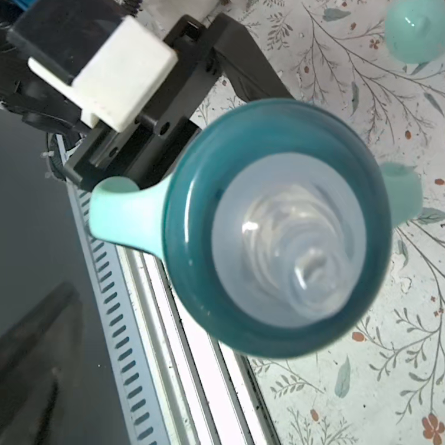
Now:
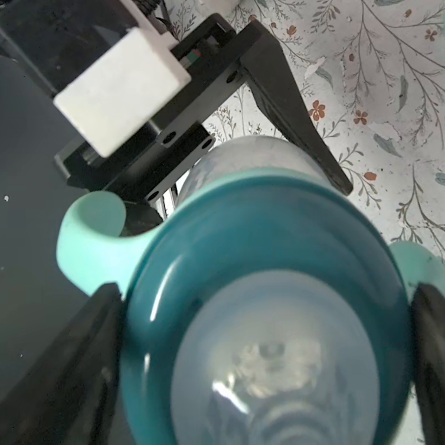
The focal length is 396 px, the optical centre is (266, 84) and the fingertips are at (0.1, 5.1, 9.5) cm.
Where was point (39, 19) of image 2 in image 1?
[50, 21]
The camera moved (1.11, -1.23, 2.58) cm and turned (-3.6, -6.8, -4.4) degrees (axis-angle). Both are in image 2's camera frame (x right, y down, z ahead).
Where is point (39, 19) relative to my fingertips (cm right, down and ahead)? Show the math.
In image 1: (50, 21)
Lens distortion: small
Corrected for the turn = (50, 21) rotated by (3.6, 6.8, 4.4) degrees = (111, -15)
Disparity in x = 111 - 39 = 72 px
Pixels from centre = 111 - 266 = -155 px
Depth = (focal length * move right - pixels from centre * move ahead) / disparity = (396 * 1.11 - (-155) * 2.58) / 72 = (439.56 - (-399.9)) / 72 = 839.46 / 72 = 11.7 cm
Right of the camera = (x - centre x) * depth / focal length = (39 - 266) * 11.7 / 396 = -6.7 cm
Down from the camera = (y - centre y) * depth / focal length = (19 - 84) * 11.7 / 396 = -1.9 cm
Offset = (right, down, depth) - fingertips = (-6.7, -1.9, 11.7) - (0.1, 5.1, 9.5) = (-6.8, -7.0, 2.2) cm
Between the fingers? no
